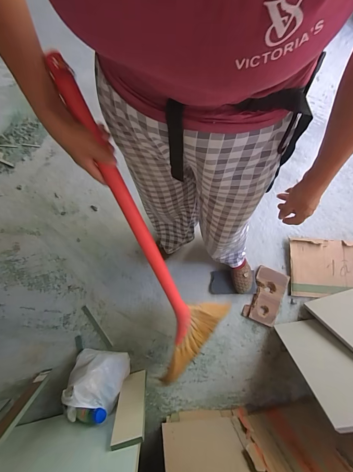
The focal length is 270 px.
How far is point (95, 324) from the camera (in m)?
1.11
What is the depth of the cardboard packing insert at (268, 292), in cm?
112.9
